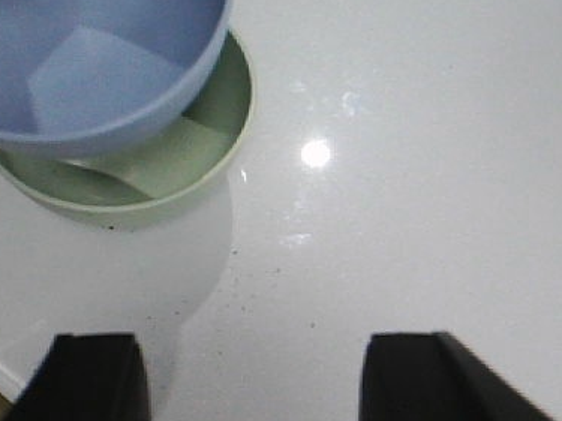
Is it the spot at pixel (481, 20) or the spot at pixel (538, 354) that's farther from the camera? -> spot at pixel (481, 20)
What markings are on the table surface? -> Small dark specks and scuffs
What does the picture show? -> A blue bowl rests inside a pale green one on a shiny, speckled white surface, with two dark gripper fingers at the bottom edge.
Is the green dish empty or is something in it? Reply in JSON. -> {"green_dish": "something in it"}
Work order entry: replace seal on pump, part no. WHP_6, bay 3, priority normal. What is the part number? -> The part number is WHP_6.
